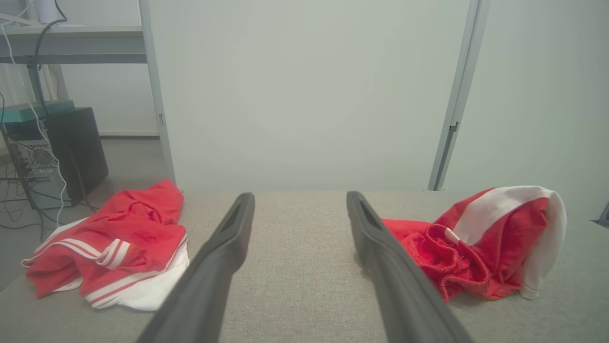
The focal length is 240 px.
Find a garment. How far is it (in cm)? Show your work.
Position in the image: (485, 250)
Endpoints: (474, 195), (477, 295)
Span in the image = √((477 − 474)² + (295 − 195)²) = 100 px
Physical span ≈ 11.5 cm
Distance from the camera = focal length × physical span ÷ span in the image = 240 × 11.5 ÷ 100 = 27.6 cm
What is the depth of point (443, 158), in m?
0.879
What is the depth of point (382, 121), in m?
0.807
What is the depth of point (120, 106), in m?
2.587
